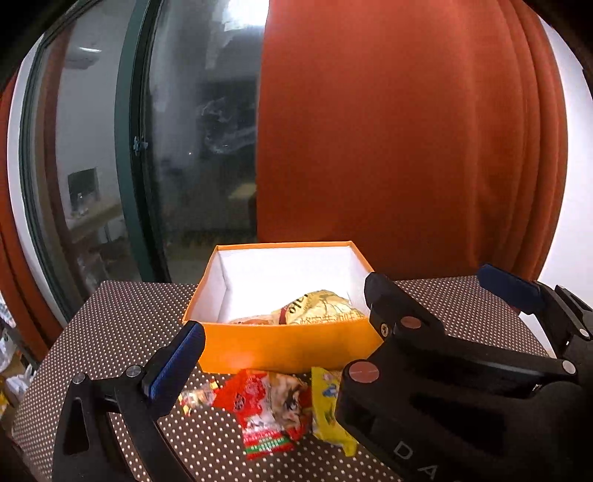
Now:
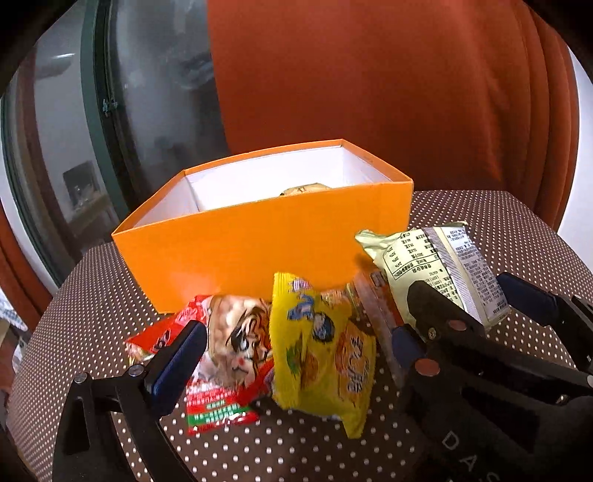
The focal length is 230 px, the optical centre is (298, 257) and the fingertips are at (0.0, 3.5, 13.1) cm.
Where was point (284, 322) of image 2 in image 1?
[320, 397]
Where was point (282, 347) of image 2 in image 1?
[321, 411]
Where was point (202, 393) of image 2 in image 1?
[255, 432]
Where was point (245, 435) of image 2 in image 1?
[284, 457]
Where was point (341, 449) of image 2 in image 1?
[342, 463]
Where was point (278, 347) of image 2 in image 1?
[319, 411]
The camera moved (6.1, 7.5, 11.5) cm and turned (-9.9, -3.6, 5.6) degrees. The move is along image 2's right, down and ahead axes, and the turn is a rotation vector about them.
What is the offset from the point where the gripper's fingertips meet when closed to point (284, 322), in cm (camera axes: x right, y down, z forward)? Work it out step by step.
Same point in image 1: (320, 397)
Lens distortion: too large to triangulate
Depth ≈ 12.7 cm
Right of the camera = (x − centre x) × depth / focal length = (284 − 298) × 12.7 / 230 = -0.8 cm
Down from the camera = (y − centre y) × depth / focal length = (322 − 257) × 12.7 / 230 = 3.6 cm
Offset = (right, down, depth) − fingertips = (-0.8, 3.6, 12.7) − (0.0, 3.5, 13.1) = (-0.8, 0.1, -0.4) cm
Is that point where the fingertips would close? yes
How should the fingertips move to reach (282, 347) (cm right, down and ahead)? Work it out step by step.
Same point in image 1: (321, 411)
Lens distortion: too large to triangulate
Depth ≈ 11.6 cm
Right of the camera ≈ -0.9 cm
Down from the camera ≈ 4.8 cm
Offset = (right, down, depth) − fingertips = (-0.9, 4.8, 11.6) − (0.0, 3.5, 13.1) = (-0.9, 1.3, -1.5) cm
Is that point where the fingertips would close? yes
